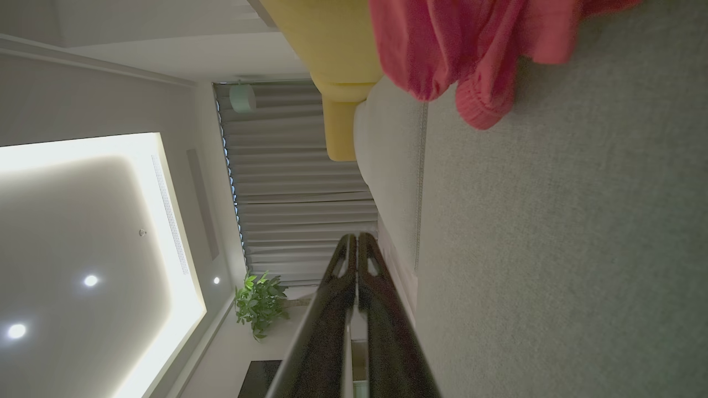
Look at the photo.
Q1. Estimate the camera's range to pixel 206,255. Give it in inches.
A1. Approximately 141.9 in.

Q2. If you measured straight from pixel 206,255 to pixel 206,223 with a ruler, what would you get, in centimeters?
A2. About 43.1 cm.

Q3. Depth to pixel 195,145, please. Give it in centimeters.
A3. 342.3 cm from the camera.

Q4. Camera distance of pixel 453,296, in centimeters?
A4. About 27.8 cm from the camera.

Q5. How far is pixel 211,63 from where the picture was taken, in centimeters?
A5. Around 226.9 cm.

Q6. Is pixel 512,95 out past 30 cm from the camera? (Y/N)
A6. N

